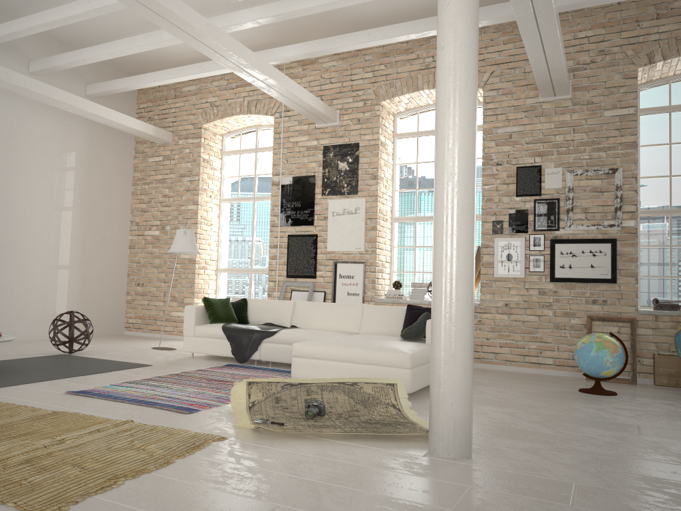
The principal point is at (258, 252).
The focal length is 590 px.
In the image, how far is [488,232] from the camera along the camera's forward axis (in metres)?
7.82

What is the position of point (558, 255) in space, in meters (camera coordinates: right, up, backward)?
(3.73, -0.04, -7.38)

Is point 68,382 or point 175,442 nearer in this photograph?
point 175,442

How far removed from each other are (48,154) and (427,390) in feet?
22.5

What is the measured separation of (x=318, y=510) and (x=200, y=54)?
28.5 feet

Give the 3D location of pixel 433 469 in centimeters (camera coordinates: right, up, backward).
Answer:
(92, -114, -311)

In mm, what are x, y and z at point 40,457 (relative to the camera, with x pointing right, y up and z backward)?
(-1117, -1047, -3031)

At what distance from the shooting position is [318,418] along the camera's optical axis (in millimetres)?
4251

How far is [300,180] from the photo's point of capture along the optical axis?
30.4ft

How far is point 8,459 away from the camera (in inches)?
117

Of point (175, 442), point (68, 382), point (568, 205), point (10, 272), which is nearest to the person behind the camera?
point (175, 442)

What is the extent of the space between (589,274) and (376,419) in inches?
173

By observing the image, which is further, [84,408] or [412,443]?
[84,408]

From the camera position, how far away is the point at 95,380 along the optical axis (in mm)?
5561

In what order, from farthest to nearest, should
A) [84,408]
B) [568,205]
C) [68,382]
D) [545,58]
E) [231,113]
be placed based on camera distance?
1. [231,113]
2. [568,205]
3. [545,58]
4. [68,382]
5. [84,408]

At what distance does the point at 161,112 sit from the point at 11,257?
3.82 m

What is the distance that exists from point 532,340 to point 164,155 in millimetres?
6741

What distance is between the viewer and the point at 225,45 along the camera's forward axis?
638cm

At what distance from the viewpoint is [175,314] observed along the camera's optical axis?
10.3 m

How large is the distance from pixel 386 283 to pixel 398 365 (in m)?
3.99

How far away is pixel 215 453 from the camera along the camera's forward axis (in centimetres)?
325

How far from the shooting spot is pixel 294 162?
9367 mm

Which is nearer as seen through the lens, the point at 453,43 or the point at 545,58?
the point at 453,43
